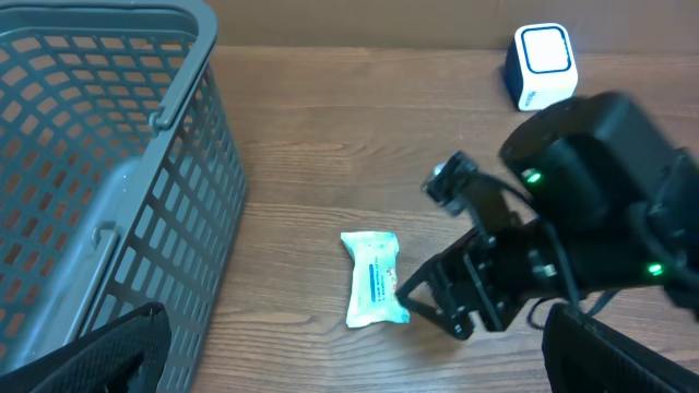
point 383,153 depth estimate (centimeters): 58.6
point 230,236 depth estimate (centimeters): 48.1
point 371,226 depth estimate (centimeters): 52.3
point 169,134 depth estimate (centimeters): 28.3
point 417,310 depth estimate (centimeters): 31.3
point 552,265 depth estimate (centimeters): 23.6
